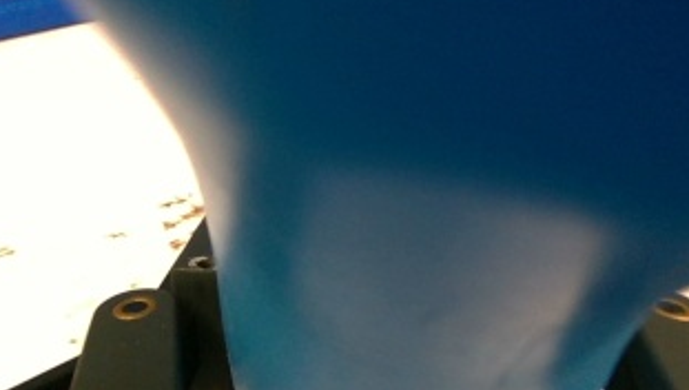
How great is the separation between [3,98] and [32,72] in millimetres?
28

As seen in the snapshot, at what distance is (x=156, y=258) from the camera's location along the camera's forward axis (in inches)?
7.18

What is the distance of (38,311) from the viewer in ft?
0.544

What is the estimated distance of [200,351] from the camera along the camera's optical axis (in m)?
0.081

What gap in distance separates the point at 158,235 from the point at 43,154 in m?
0.087

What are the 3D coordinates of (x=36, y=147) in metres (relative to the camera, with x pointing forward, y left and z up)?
(0.229, 0.150, 0.023)

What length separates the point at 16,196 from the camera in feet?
0.674

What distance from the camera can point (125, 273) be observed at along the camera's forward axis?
177 mm

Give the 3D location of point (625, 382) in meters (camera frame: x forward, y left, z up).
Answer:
(0.071, -0.041, -0.027)

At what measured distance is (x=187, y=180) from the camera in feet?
0.697

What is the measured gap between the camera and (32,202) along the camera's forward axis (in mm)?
203

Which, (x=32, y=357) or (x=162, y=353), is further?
(x=32, y=357)

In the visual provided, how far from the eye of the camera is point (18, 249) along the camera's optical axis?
18.5 cm

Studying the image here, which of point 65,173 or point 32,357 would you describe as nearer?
point 32,357

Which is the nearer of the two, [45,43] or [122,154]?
[122,154]

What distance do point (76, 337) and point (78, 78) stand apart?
173 millimetres

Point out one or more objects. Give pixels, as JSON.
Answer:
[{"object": "bottle", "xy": [479, 98]}]

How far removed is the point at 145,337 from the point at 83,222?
0.150 m
